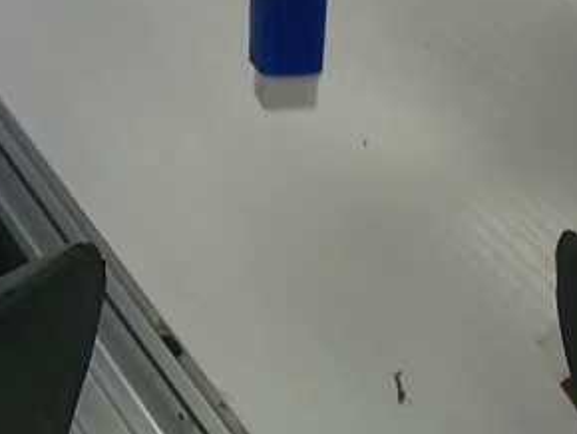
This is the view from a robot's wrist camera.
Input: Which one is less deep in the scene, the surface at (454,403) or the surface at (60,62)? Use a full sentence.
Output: Looking at the surface at (454,403) and the surface at (60,62), the camera sits closer to the surface at (454,403).
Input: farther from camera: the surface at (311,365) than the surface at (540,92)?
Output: yes
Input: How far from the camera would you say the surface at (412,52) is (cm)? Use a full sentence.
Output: Looking through the camera, the surface at (412,52) is about 28.6 cm away.
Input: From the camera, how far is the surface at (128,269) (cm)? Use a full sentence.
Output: The camera sees the surface at (128,269) at a depth of 39.8 cm.
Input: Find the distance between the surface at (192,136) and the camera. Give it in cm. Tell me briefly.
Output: The surface at (192,136) is at a depth of 36.7 cm.
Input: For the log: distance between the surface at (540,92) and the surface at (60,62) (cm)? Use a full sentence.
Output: In the real scene, the surface at (540,92) and the surface at (60,62) are separated by 28.3 cm, point to point.
